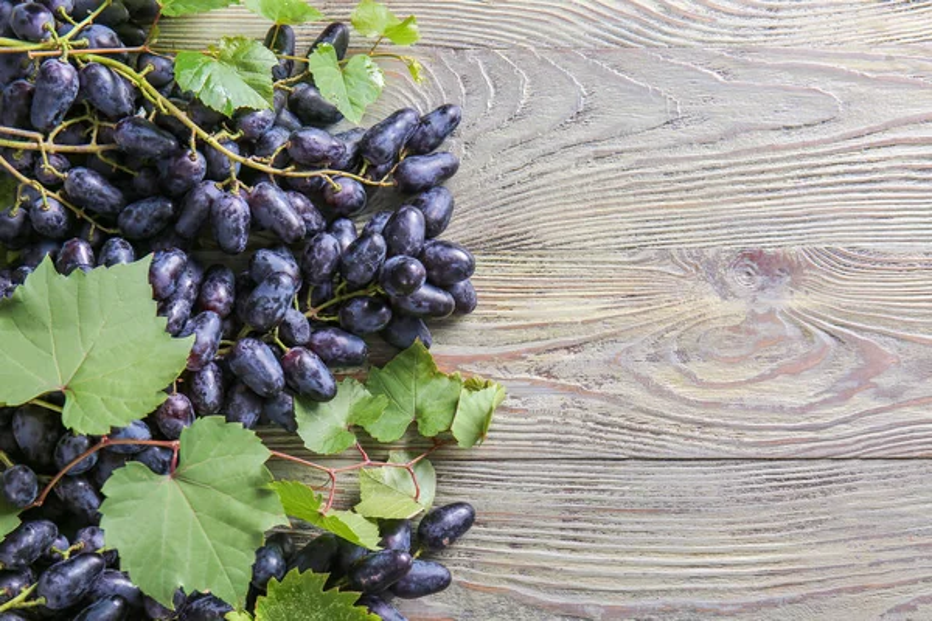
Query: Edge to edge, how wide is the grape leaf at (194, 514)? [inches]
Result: 3.3 inches
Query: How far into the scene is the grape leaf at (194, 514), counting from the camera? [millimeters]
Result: 674 millimeters
